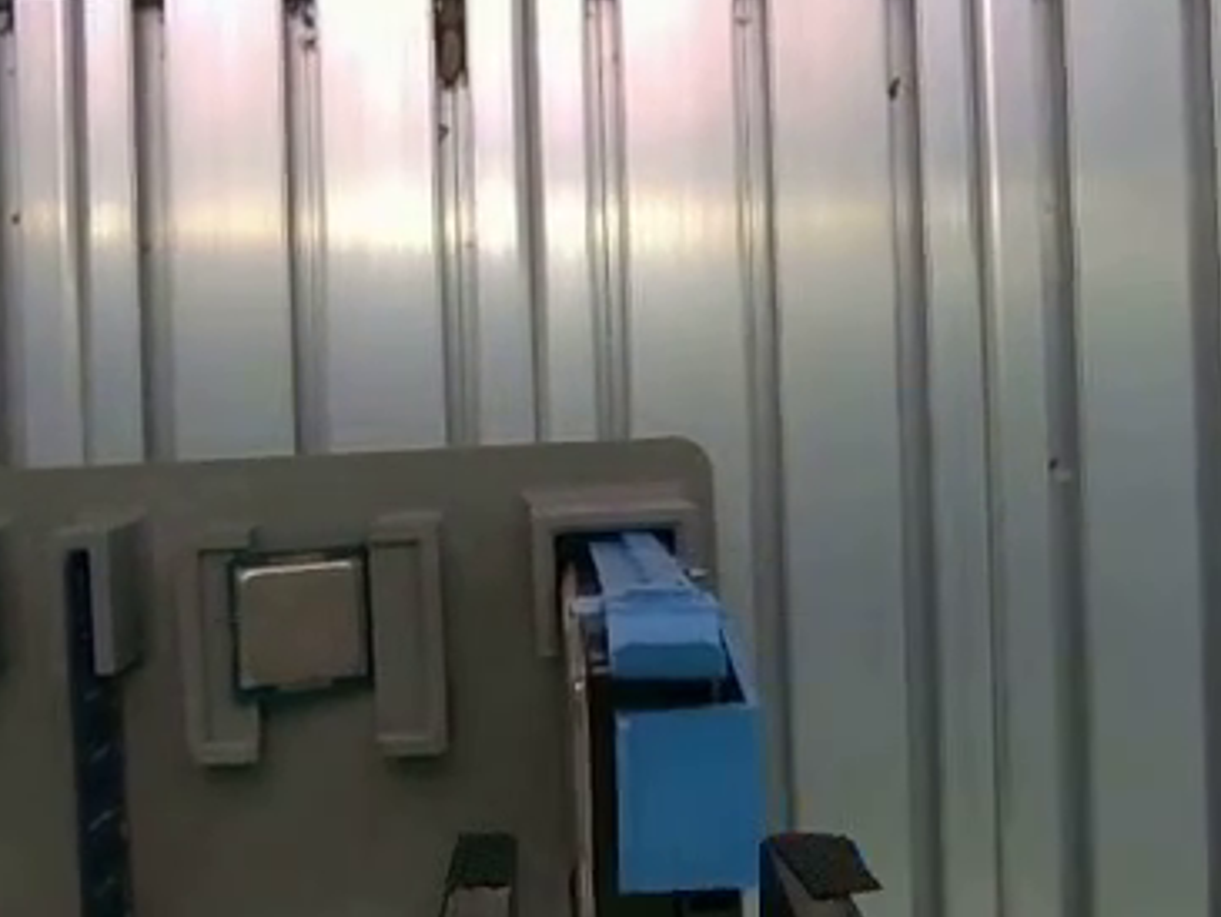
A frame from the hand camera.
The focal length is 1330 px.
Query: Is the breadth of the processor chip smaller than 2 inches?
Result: Yep
